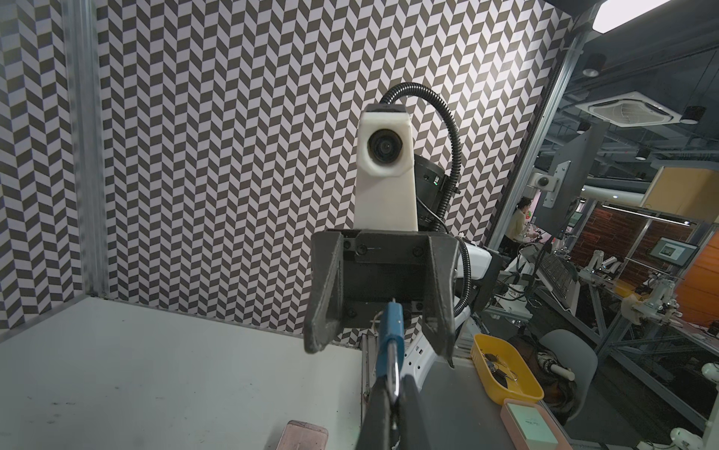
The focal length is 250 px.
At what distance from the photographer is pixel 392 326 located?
0.101 metres

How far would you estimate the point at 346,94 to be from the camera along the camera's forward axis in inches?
23.36

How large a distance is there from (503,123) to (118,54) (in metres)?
0.871

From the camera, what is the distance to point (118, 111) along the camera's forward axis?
1.805ft

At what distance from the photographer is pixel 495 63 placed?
61.0cm

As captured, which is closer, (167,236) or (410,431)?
(410,431)

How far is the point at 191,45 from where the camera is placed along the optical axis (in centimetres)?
52.9

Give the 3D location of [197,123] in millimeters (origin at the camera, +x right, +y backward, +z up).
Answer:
(-438, -576, 265)

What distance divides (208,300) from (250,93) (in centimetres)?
53.2

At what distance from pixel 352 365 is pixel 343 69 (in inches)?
27.17

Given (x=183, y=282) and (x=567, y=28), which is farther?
(x=183, y=282)

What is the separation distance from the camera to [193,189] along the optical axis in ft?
2.034

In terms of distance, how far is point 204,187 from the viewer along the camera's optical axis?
2.037 ft

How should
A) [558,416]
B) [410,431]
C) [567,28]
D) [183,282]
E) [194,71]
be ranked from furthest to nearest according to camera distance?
1. [558,416]
2. [183,282]
3. [567,28]
4. [194,71]
5. [410,431]

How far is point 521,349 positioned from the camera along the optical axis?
1.129 meters

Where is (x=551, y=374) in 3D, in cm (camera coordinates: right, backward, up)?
(66.4, -103.3, -48.5)

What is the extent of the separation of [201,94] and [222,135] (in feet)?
0.271

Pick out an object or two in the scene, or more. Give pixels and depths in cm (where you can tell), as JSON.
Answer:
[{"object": "bright ceiling light panel", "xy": [623, 11]}, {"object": "yellow tray", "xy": [521, 380], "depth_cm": 80.0}]
